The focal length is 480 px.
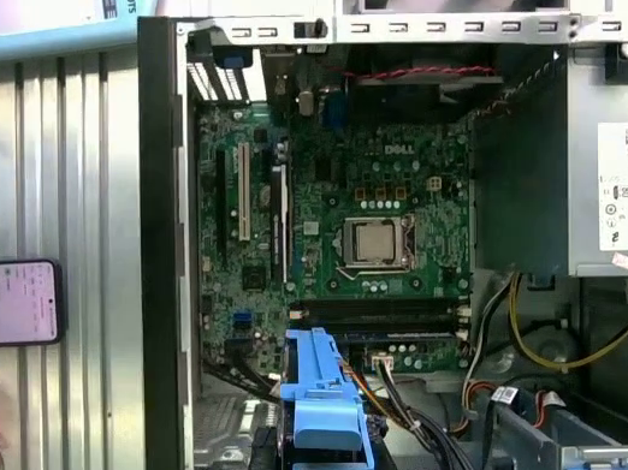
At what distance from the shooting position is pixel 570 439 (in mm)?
351

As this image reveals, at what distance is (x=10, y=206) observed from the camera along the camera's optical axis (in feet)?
1.423

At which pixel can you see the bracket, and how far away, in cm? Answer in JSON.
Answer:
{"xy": [327, 411], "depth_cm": 12.5}

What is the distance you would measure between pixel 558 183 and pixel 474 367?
19.0 cm

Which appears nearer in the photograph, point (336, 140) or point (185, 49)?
point (185, 49)

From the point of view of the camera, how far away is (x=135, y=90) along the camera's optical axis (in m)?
0.447

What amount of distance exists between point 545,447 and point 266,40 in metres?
0.308

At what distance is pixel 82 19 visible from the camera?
413 millimetres

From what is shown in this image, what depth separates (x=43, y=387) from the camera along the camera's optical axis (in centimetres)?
43.0

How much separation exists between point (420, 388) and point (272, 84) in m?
0.300

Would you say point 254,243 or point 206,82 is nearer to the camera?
point 206,82

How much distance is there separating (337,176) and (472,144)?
0.419ft

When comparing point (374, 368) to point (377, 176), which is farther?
point (377, 176)

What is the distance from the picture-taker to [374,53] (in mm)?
291

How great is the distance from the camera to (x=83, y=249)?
436mm

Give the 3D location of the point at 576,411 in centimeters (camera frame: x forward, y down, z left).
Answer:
(37.8, 14.1, -20.9)

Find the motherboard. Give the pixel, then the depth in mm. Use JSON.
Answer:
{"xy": [362, 208], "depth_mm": 428}

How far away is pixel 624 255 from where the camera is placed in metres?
0.299

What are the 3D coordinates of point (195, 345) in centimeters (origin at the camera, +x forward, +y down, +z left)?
(39.3, 9.4, 10.0)
